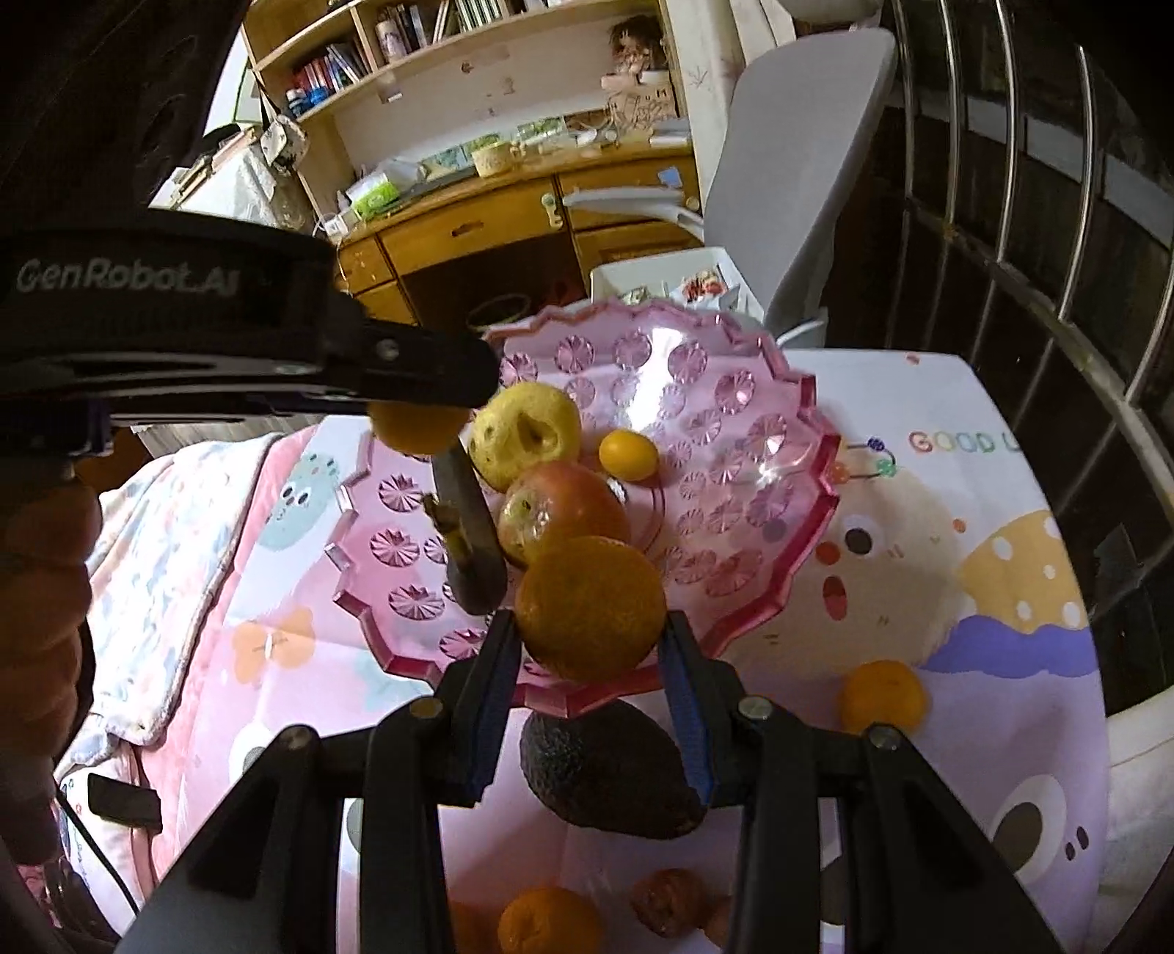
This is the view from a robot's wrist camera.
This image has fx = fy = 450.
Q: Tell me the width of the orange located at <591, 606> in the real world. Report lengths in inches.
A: 1.5
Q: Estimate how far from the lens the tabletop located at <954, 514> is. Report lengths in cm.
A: 21.3
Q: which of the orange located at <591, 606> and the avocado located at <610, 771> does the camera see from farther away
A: avocado
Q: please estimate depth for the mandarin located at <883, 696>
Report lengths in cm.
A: 14.6
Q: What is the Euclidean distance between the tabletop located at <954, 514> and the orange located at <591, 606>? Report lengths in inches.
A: 10.0
